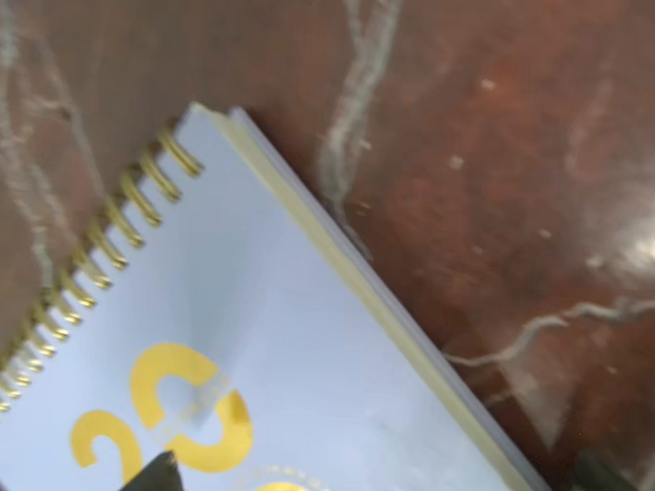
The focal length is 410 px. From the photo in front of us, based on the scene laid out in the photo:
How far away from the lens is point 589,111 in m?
0.069

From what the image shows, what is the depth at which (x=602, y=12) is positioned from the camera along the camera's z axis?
64 millimetres

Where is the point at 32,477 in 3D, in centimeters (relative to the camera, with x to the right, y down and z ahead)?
(-9.5, 7.1, 14.7)

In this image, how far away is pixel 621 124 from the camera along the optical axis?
2.68 inches

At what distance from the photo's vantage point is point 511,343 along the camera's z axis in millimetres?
88

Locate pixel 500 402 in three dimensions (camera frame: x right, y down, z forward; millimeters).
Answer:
(41, 34, 93)

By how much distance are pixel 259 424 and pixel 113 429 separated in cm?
5.0

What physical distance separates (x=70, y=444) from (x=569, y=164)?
0.505 ft

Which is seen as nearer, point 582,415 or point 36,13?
point 582,415

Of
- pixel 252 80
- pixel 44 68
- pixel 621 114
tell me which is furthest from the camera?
pixel 44 68

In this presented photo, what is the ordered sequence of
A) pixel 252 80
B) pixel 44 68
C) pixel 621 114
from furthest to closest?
1. pixel 44 68
2. pixel 252 80
3. pixel 621 114

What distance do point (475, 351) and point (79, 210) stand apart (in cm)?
11.2

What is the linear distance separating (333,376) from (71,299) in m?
0.072

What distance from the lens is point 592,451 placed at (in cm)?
8.7

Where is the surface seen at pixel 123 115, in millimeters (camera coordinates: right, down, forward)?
(-50, -30, 108)

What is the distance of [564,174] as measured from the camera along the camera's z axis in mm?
74

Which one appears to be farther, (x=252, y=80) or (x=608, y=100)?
(x=252, y=80)

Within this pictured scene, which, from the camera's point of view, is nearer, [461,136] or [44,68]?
[461,136]

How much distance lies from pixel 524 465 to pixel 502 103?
0.075 m

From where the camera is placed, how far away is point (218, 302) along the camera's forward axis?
0.315 feet

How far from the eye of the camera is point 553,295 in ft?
0.267

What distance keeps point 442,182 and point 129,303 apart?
3.15 inches

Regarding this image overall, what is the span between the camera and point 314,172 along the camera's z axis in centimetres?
9.3
